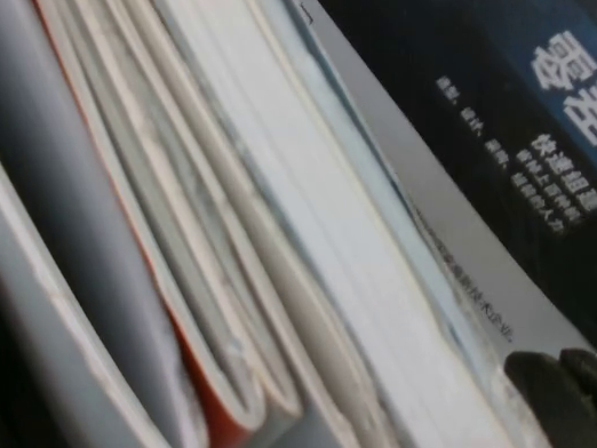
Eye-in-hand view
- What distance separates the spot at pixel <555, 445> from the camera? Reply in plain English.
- From where the picture was taken, the spot at pixel <555, 445> is about 85 mm away.
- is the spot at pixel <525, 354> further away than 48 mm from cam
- yes
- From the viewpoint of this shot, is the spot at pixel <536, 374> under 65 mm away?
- no
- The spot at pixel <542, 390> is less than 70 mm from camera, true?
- no
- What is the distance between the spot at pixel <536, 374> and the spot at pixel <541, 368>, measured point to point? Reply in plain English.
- The spot at pixel <536, 374> and the spot at pixel <541, 368> are 2 mm apart.
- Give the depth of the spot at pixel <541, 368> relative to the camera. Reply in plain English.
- From the viewpoint of this photo, the spot at pixel <541, 368> is 106 mm away.
